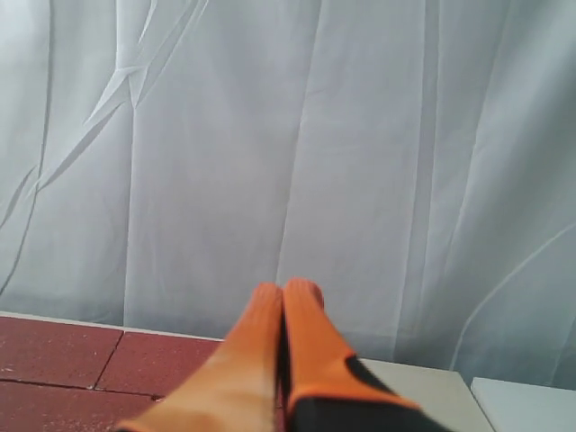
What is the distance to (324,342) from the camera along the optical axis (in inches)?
3.38

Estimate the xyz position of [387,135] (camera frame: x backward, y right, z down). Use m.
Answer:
(-0.643, 0.145, -0.090)

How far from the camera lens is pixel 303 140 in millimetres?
642

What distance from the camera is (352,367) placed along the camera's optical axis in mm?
77

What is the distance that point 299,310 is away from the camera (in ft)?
0.32

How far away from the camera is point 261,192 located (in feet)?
2.18

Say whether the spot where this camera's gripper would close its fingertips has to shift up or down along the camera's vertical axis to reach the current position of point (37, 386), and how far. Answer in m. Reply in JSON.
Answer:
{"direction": "down", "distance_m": 0.180}

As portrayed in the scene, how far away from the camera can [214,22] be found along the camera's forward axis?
0.59 metres

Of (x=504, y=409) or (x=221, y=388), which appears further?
(x=504, y=409)

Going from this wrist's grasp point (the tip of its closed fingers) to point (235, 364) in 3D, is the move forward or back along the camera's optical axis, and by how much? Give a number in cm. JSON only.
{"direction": "back", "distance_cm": 4.3}

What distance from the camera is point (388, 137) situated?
2.112 feet

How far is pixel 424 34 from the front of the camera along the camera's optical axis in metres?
0.60

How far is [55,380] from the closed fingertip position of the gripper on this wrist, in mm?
507

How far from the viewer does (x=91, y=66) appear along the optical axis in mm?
610

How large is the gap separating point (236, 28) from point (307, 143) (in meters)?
0.18

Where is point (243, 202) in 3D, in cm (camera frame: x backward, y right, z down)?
(-66.7, -6.7, 0.7)

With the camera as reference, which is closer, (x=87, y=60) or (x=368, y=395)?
(x=368, y=395)

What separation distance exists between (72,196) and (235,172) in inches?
9.60

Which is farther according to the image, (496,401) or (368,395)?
(496,401)

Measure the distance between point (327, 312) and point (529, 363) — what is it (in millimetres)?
366

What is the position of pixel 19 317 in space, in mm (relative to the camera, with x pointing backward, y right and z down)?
(-612, -366, 164)

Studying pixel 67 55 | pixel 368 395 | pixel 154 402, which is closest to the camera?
pixel 368 395

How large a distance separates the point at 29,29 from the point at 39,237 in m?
0.30

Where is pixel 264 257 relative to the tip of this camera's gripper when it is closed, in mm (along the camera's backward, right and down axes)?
(-577, -36, 63)

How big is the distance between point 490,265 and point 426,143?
235 mm

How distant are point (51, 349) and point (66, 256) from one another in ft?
0.55

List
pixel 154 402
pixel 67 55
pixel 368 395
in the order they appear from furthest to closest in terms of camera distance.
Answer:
pixel 67 55 → pixel 154 402 → pixel 368 395
